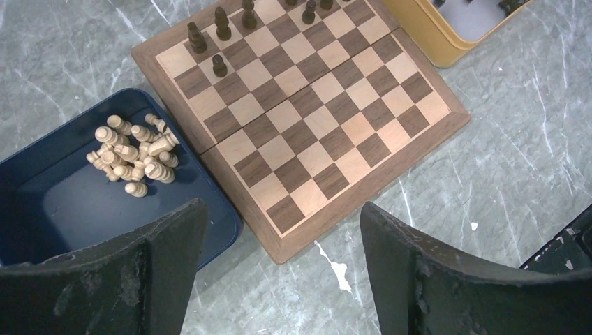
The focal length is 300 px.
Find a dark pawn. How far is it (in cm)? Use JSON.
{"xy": [220, 69], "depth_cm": 32.6}
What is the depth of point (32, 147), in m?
0.274
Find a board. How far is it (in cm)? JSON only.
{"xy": [331, 106], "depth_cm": 34.4}
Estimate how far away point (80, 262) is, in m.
0.071
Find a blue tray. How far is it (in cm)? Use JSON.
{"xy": [66, 209], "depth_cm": 32.0}
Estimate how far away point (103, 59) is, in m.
0.350
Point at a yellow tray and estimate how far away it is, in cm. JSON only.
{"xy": [440, 43], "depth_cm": 36.3}
